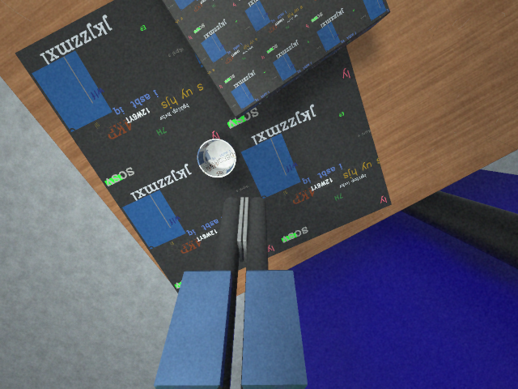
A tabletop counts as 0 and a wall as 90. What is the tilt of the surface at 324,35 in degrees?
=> 0
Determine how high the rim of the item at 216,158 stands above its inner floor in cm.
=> 3.3
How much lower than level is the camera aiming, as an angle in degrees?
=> 74
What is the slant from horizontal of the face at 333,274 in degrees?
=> 90
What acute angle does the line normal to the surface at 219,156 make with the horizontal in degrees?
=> 90
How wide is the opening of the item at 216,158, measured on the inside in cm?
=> 4.4
